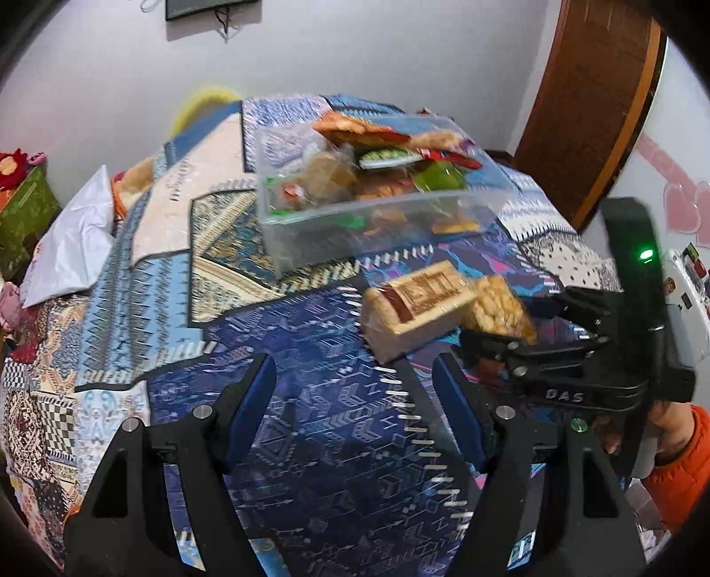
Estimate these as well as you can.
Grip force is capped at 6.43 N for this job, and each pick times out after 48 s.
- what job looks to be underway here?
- Moving packaged snacks into or out of a clear plastic container.
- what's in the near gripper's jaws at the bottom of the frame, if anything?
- nothing, jaws are open
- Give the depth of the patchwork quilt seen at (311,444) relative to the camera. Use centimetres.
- Somewhere near 15.2 cm.
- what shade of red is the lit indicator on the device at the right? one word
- Green
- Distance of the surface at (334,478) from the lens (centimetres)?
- The surface at (334,478) sits about 13.6 cm away.
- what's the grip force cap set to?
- 6.43 N
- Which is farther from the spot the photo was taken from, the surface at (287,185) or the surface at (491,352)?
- Probably the surface at (287,185).
